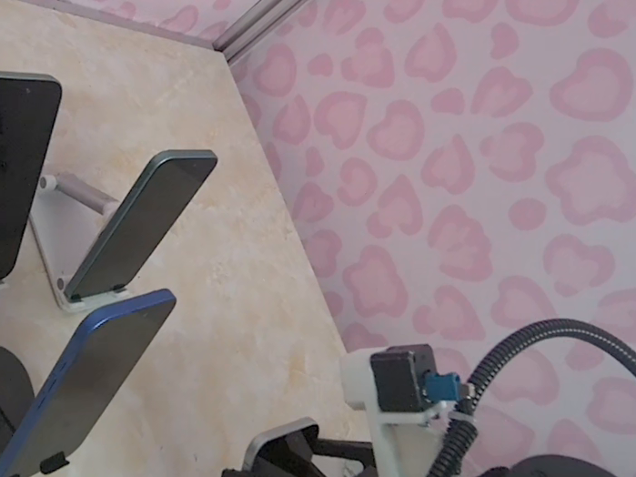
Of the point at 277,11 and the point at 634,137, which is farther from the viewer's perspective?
the point at 277,11

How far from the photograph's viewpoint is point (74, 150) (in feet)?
1.765

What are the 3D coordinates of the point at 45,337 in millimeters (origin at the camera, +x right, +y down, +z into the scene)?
(-208, 71, 436)

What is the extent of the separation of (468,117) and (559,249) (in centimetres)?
16.7

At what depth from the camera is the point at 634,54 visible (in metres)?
0.698

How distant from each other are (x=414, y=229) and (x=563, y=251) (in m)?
0.160

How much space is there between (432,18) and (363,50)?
91 mm

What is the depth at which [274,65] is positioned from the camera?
891 mm

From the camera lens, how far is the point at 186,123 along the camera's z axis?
28.06 inches

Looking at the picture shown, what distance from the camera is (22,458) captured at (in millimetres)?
325

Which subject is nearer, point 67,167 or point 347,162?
point 67,167

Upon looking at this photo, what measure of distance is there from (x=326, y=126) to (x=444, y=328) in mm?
285

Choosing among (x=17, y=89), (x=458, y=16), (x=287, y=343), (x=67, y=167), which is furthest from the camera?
(x=458, y=16)

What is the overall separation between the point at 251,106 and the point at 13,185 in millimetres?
585

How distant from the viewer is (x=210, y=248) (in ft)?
2.150

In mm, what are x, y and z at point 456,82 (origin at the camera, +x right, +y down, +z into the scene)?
(153, -176, 779)

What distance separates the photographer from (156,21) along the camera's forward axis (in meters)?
0.762

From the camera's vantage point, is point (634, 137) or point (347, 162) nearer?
point (634, 137)

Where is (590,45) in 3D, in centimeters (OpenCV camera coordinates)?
(26.8, -19.0, 71.3)

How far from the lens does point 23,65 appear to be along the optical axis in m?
0.522

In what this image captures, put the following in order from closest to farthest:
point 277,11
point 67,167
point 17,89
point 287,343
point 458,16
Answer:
point 17,89
point 67,167
point 287,343
point 458,16
point 277,11

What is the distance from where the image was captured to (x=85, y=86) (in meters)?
0.585

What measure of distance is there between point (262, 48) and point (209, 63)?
0.111m
